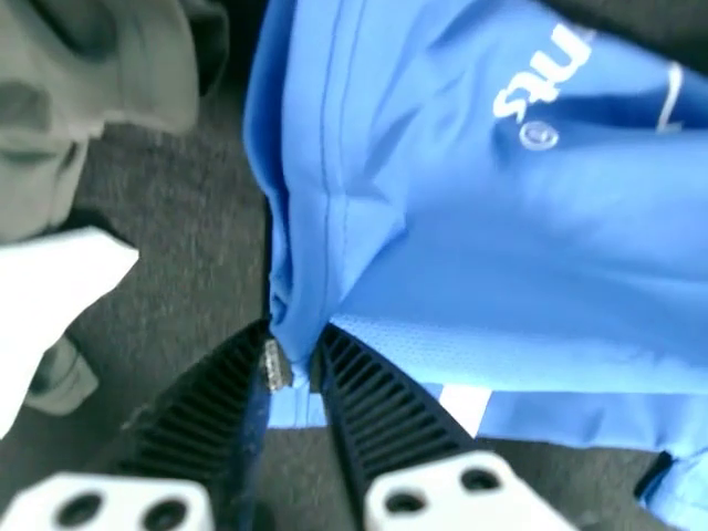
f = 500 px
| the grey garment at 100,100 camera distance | 161 millimeters. |
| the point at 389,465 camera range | 81 millimeters. |
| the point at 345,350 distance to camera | 115 millimeters. |
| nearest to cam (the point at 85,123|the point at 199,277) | The point at 85,123. |
